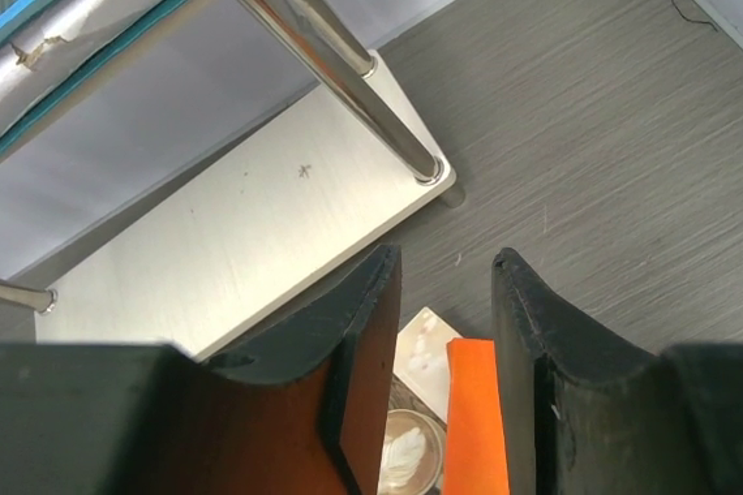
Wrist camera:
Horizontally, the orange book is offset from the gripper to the right.
